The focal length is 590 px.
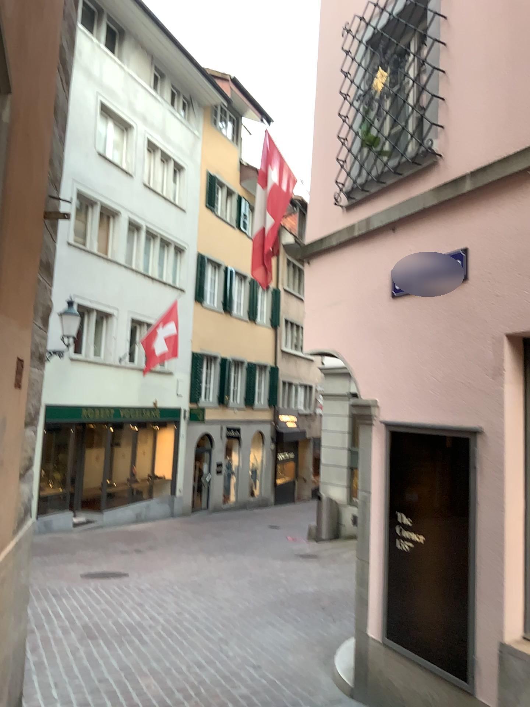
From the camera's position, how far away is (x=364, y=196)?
189 inches

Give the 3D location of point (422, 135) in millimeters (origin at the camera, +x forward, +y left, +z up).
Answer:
(4266, -1127, 1558)

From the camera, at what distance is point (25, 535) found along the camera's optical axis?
2984 mm

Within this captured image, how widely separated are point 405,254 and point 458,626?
253 centimetres

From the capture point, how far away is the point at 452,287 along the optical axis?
3.90 metres

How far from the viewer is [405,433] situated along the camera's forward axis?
4.20 meters

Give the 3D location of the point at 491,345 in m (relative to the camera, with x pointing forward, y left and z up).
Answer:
(3.57, -1.36, 0.04)

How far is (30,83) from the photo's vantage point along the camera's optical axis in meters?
2.40

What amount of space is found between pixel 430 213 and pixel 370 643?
3.18 meters

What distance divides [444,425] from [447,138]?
1.96 m

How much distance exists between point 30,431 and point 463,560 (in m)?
2.63

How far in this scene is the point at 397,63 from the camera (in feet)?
15.0

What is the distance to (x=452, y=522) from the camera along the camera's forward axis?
371cm

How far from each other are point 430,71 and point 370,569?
3.68m

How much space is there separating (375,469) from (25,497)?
2.56 metres

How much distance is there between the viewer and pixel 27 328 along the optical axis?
9.30ft

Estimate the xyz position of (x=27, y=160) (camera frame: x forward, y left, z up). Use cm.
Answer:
(242, 98, 78)

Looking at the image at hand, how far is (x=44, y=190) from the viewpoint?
8.47 ft
